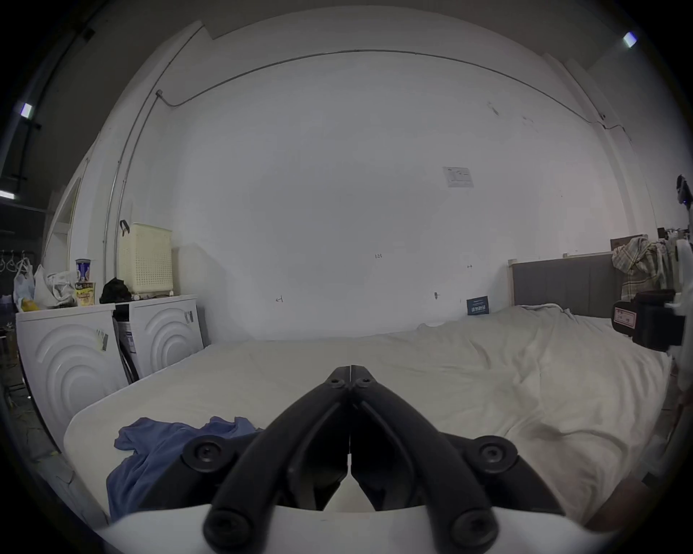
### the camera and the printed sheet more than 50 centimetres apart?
yes

